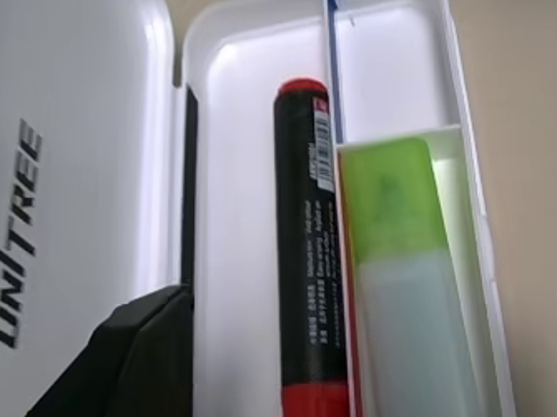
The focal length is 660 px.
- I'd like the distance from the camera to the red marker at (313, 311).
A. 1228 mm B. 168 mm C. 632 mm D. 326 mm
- B
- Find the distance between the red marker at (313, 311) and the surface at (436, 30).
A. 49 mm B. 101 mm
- B
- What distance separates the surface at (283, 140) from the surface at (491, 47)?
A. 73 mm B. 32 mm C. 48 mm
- A
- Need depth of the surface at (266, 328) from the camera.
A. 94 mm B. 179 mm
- B
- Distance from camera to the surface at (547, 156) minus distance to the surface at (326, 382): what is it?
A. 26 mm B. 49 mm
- A
